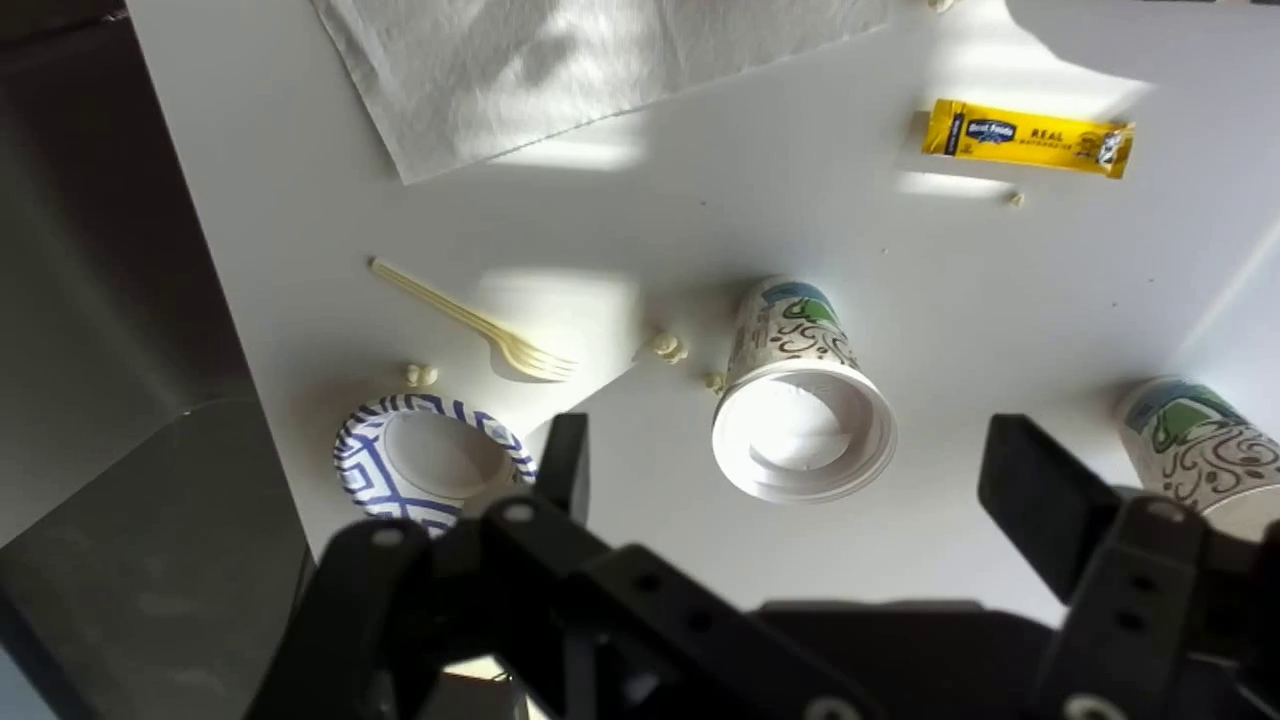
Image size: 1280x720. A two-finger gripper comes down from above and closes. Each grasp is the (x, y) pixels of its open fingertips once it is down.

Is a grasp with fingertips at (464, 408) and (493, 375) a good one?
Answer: Yes

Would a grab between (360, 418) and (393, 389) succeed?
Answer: No

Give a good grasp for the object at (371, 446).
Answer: [[350, 387], [402, 420]]

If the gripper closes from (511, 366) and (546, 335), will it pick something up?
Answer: Yes

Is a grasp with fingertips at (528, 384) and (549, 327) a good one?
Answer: Yes

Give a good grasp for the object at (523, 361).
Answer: [[518, 381], [547, 323]]

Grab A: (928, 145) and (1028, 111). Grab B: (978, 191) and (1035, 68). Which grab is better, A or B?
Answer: B

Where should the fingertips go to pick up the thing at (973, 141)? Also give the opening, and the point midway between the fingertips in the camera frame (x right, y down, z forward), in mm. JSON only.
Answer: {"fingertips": [[1007, 176], [1042, 91]], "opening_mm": 47, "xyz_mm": [203, -122, 394]}

